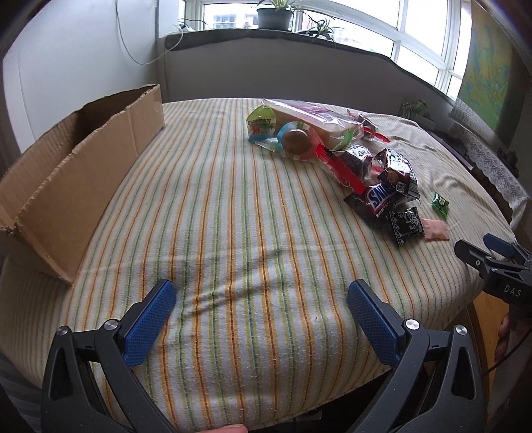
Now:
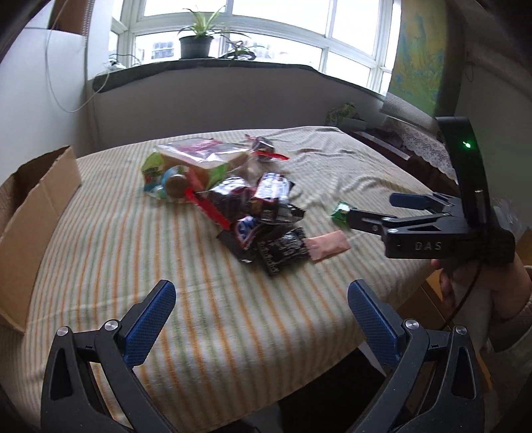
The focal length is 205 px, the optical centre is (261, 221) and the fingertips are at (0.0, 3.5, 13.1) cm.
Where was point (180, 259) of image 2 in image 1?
[311, 215]
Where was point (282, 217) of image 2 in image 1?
[412, 192]
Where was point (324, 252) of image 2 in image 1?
[433, 234]
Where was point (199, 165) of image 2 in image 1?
[321, 126]
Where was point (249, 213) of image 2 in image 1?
[383, 182]
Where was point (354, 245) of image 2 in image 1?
[450, 236]
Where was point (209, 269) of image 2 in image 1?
[343, 230]
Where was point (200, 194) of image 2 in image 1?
[334, 153]
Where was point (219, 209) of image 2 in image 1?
[353, 171]
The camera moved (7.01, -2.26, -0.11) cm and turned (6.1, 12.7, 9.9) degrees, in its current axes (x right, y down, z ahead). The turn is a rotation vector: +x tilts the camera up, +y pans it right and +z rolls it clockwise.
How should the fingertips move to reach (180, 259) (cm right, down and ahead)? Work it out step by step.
In image 1: (311, 215)
Lens distortion: too large to triangulate
Estimated depth ≈ 15.6 cm
Right of the camera ≈ -6.7 cm
Down from the camera ≈ 3.1 cm
From the fingertips = (right, down, depth) - fingertips = (-6.7, 3.1, 15.6) - (0.0, 3.5, 13.1) = (-6.7, -0.4, 2.5) cm
Is that point where the fingertips would close? no
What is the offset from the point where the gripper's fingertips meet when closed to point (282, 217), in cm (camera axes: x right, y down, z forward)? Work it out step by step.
In image 1: (412, 192)
Lens distortion: too large to triangulate
Estimated depth ≈ 16.4 cm
Right of the camera = (x - centre x) * depth / focal length = (282 - 261) * 16.4 / 205 = 1.7 cm
Down from the camera = (y - centre y) * depth / focal length = (217 - 221) * 16.4 / 205 = -0.3 cm
From the fingertips = (right, down, depth) - fingertips = (1.7, -0.3, 16.4) - (0.0, 3.5, 13.1) = (1.7, -3.8, 3.3) cm
Is that point where the fingertips would close? no
